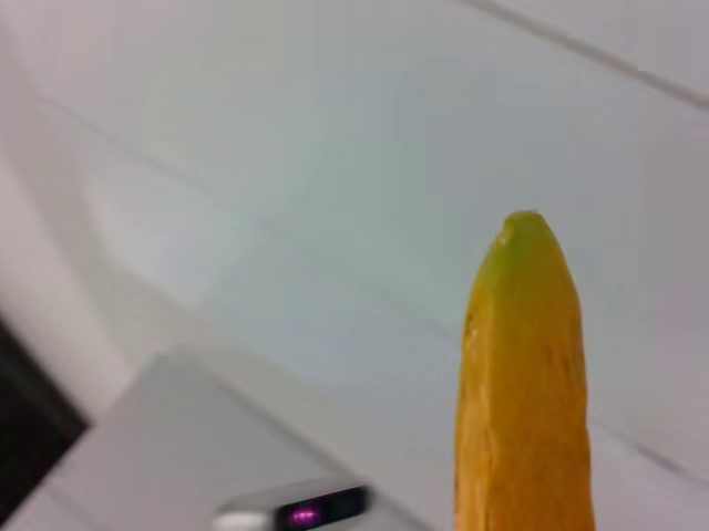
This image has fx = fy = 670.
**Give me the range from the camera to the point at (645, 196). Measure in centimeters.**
About 42.9 cm from the camera.

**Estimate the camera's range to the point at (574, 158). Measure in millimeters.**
About 439 mm.

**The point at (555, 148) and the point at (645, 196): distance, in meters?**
Just about 0.063 m.

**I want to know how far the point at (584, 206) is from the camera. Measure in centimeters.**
46.2 cm from the camera.

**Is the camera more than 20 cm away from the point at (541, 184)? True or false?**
true

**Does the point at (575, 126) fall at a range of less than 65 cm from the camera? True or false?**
true

